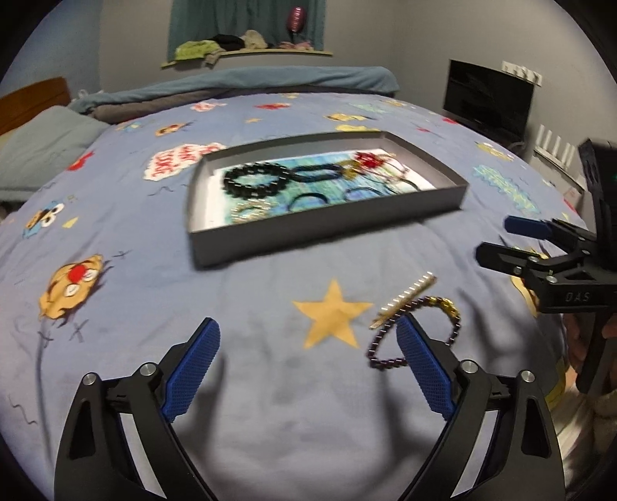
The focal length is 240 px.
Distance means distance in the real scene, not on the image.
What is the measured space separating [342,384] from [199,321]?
9.9 cm

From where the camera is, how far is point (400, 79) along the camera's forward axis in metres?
1.785

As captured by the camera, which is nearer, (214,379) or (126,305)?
(214,379)

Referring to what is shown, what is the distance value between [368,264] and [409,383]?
9.4cm

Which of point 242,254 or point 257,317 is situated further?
point 242,254

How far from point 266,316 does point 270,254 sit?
0.185 feet

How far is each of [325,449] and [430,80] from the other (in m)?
2.305

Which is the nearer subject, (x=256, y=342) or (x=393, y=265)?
(x=256, y=342)

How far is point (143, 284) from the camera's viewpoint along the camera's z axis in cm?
15.8

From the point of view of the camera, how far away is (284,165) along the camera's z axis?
0.313 m

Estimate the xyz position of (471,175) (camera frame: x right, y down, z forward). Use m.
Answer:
(0.288, -0.138, 0.329)

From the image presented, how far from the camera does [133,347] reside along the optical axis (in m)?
0.116

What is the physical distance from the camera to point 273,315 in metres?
0.149

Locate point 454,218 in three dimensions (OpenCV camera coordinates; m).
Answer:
(0.160, -0.040, 0.223)

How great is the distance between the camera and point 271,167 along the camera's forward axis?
29.4cm

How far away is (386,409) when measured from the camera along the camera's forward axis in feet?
0.368

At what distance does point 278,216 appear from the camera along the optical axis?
0.173 m
